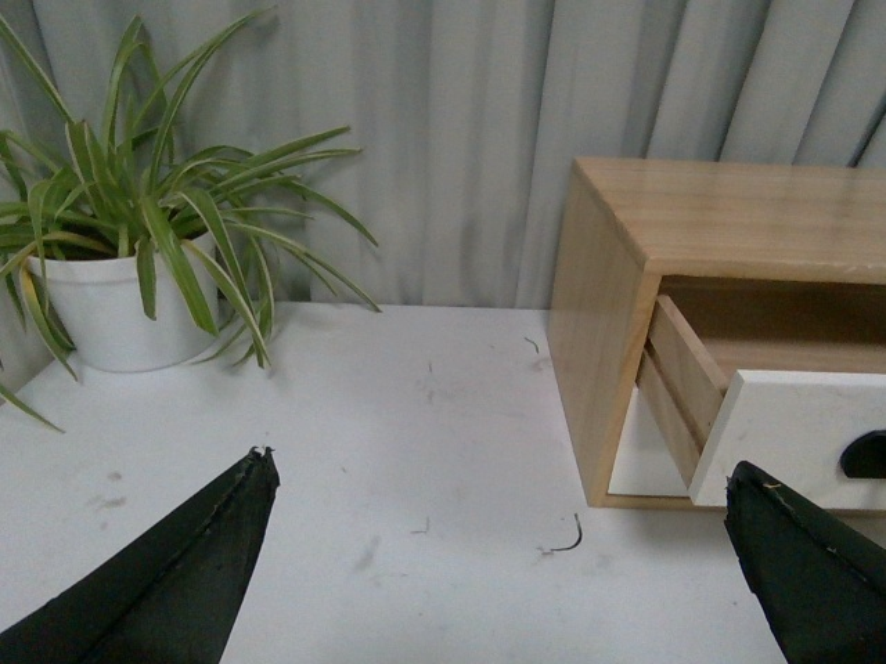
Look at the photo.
Input: How far should I advance the hand so its fingertips are level with the drawer at x=777, y=356?
Output: approx. 256 millimeters
Input: To center the gripper on the drawer at x=777, y=356, go left or right?
Output: right
